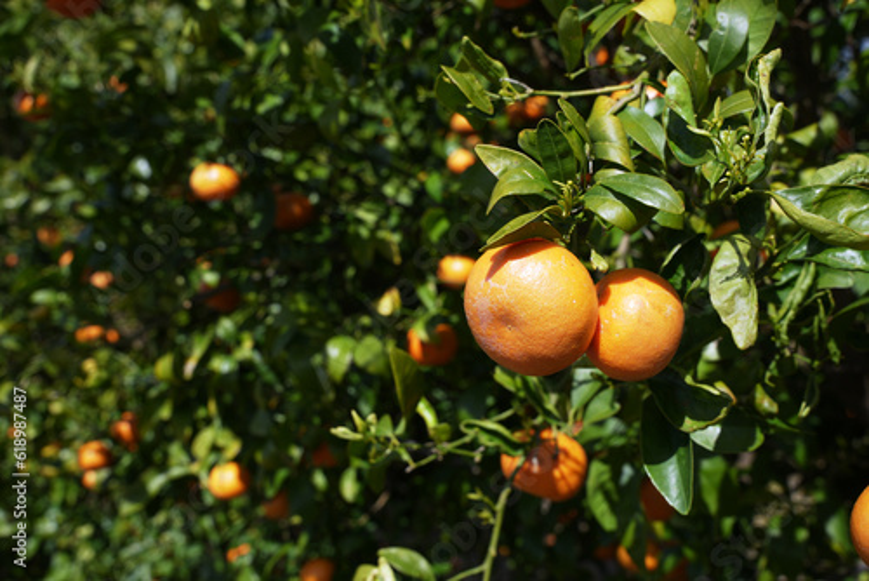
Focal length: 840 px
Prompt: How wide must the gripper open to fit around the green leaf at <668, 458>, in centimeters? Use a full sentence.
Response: Side to side, the width of the green leaf at <668, 458> is about 2.8 centimeters.

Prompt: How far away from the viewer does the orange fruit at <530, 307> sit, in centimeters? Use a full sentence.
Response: The range from the camera to the orange fruit at <530, 307> is 39.8 centimeters.

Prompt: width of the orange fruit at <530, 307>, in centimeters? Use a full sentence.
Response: The estimated width of the orange fruit at <530, 307> is 6.7 centimeters.

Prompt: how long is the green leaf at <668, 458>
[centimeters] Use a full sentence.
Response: The estimated length of the green leaf at <668, 458> is 6.8 centimeters.

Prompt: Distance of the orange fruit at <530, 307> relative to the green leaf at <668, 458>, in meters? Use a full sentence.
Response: The 3D distance between the green leaf at <668, 458> and the orange fruit at <530, 307> comes to 0.142 meters.

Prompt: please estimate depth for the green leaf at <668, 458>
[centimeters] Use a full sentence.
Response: The green leaf at <668, 458> has a depth from the camera of 47.1 centimeters.

